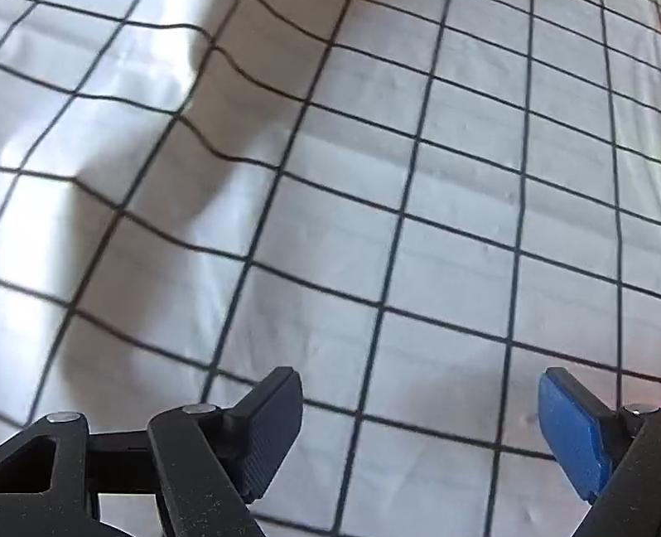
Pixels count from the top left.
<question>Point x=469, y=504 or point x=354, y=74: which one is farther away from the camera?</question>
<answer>point x=354, y=74</answer>
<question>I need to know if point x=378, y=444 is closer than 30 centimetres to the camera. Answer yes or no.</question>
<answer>yes</answer>
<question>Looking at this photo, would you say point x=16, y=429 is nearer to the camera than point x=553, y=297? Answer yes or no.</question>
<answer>yes</answer>
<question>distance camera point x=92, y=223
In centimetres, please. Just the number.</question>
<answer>19.2</answer>
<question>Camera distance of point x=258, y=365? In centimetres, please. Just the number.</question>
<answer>19.3</answer>
